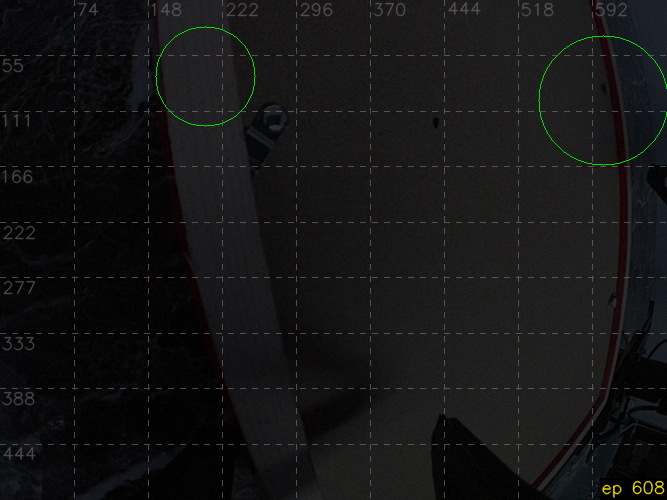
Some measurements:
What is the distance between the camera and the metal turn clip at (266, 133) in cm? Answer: 8.7
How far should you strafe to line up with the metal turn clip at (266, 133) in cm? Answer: left 1.7
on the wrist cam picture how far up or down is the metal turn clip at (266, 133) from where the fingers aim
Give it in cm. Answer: up 7.9
